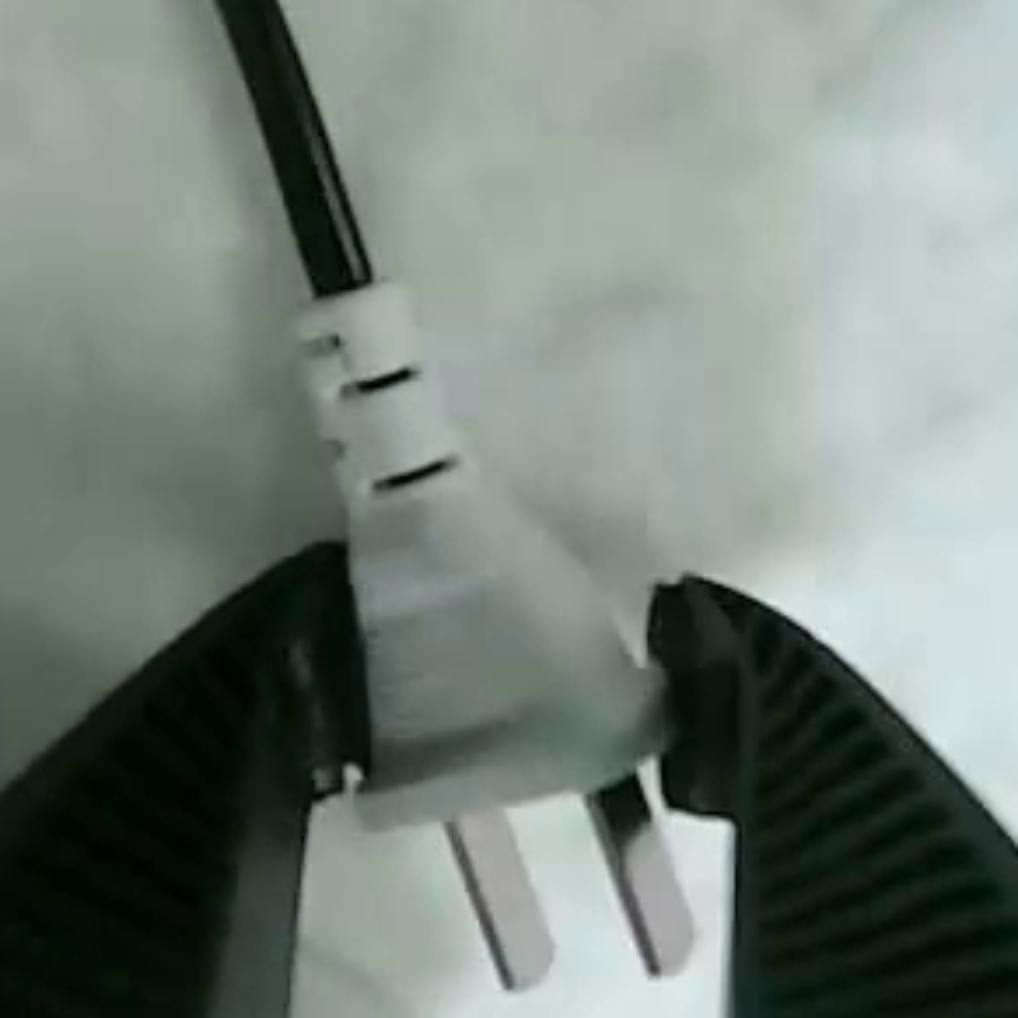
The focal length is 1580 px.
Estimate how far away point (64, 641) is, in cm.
15.2
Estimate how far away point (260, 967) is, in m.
0.102
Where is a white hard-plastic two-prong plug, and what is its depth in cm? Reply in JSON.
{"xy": [509, 687], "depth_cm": 12.4}
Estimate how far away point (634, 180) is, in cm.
14.4
